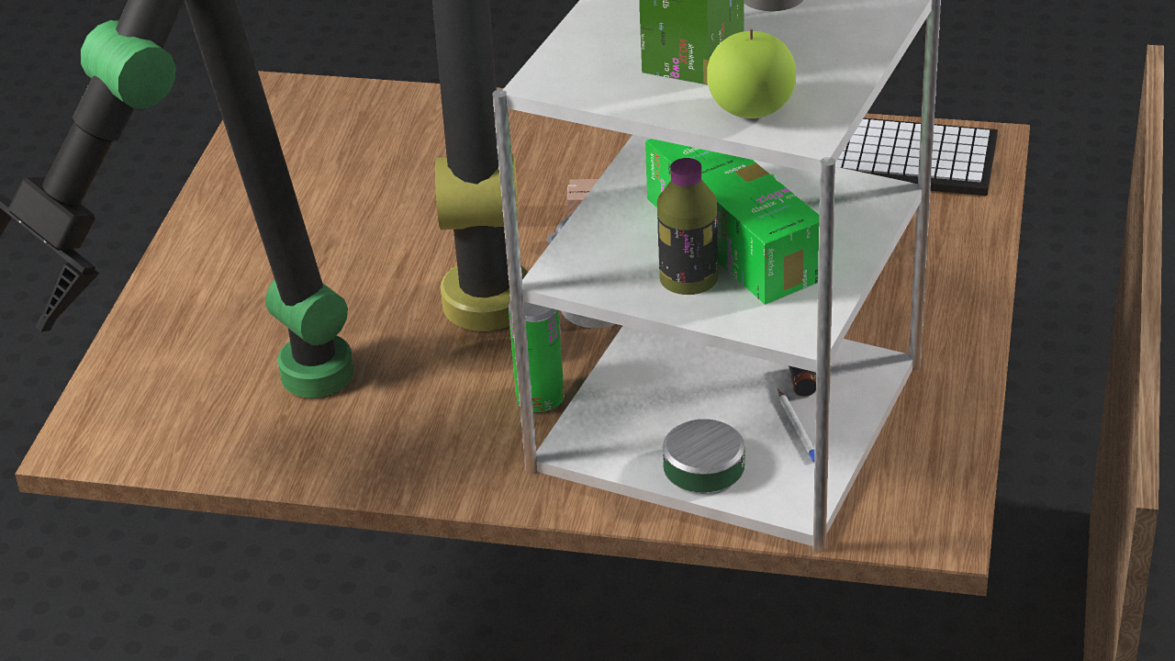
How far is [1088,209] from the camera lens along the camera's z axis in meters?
3.857

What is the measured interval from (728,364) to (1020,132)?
0.599m

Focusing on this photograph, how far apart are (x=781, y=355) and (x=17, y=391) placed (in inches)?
71.32

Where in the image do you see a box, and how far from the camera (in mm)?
(749, 219), 2207 mm

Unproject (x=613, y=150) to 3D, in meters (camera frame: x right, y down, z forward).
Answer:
(0.033, -0.228, 2.880)

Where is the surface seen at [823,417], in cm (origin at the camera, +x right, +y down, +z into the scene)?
(22.7, 8.3, 218.4)

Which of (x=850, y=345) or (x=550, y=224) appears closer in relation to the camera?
(x=850, y=345)

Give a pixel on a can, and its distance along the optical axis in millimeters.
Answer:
(703,455), 2344 millimeters

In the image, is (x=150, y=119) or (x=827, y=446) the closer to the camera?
(x=827, y=446)

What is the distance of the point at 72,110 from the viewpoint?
4256 mm

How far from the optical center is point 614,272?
7.465ft

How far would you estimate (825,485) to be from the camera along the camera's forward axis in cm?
224.1

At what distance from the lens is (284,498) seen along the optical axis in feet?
7.866

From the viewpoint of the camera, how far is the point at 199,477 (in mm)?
2430

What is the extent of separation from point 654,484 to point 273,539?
43.28 inches

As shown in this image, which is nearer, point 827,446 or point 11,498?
point 827,446

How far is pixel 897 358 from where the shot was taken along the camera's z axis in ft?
8.224

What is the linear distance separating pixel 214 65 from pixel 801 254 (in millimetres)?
606

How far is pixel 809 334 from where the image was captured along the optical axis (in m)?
2.183
